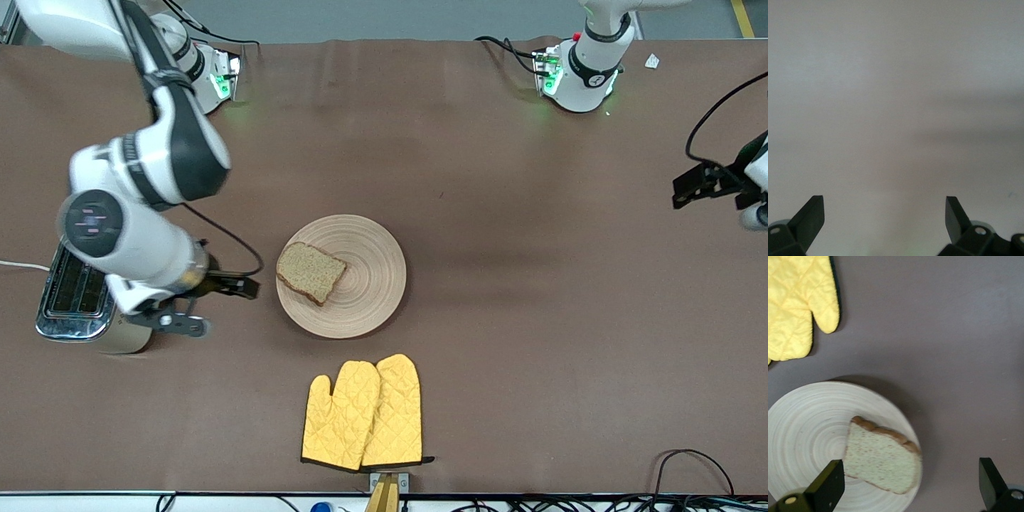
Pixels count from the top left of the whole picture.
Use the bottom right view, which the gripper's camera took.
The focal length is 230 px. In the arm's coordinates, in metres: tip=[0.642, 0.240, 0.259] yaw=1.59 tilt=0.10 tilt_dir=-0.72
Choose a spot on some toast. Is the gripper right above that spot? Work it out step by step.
Toast: pixel (881, 457)
Where the gripper would land: (929, 384)
Gap right in the image ≈ -0.083 m
Gap up in the image ≈ -0.119 m
Image right, in the arm's axes = (cos(yaw), sin(yaw)) = (cos(1.59), sin(1.59)) = (-0.019, 1.000)
Image up, in the arm's axes = (-sin(yaw), cos(yaw)) = (-1.000, -0.019)
Move = gap right * image right + gap up * image up = -0.083 * (-0.019, 1.000) + (-0.119) * (-1.000, -0.019) = (0.121, -0.081) m
Goal = tip + move = (0.642, 0.240) + (0.121, -0.081) = (0.763, 0.159) m
Length of the move = sqrt(0.121^2 + (-0.081)^2) = 0.146 m
Lined up (within 0.02 m)? 0.146 >= 0.02, so no
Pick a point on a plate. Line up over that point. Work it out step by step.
Plate: pixel (802, 432)
Where the gripper would land: (929, 384)
Gap right in the image ≈ -0.236 m
Gap up in the image ≈ -0.084 m
Image right, in the arm's axes = (cos(yaw), sin(yaw)) = (cos(1.59), sin(1.59)) = (-0.019, 1.000)
Image up, in the arm's axes = (-sin(yaw), cos(yaw)) = (-1.000, -0.019)
Move = gap right * image right + gap up * image up = -0.236 * (-0.019, 1.000) + (-0.084) * (-1.000, -0.019) = (0.088, -0.234) m
Goal = tip + move = (0.642, 0.240) + (0.088, -0.234) = (0.730, 0.006) m
Length of the move = sqrt(0.088^2 + (-0.234)^2) = 0.250 m
Lined up before the move (within 0.02 m)? 0.250 >= 0.02, so no
